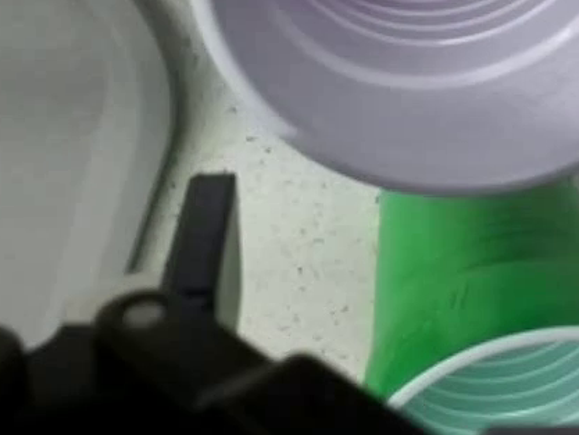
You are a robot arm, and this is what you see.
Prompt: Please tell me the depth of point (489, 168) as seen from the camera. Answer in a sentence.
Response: I'd say 7.7 inches.

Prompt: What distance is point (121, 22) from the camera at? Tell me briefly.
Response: About 10.7 inches from the camera.

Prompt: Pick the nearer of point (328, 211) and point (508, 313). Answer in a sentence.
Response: Point (508, 313) is nearer the lens.

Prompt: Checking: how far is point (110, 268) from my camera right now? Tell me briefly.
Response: 12.7 inches from the camera.

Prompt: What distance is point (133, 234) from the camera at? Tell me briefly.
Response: Roughly 12.4 inches.

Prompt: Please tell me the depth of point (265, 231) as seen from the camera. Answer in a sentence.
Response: It's 13.1 inches away.

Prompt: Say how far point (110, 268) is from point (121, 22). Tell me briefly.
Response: roughly 3.4 inches

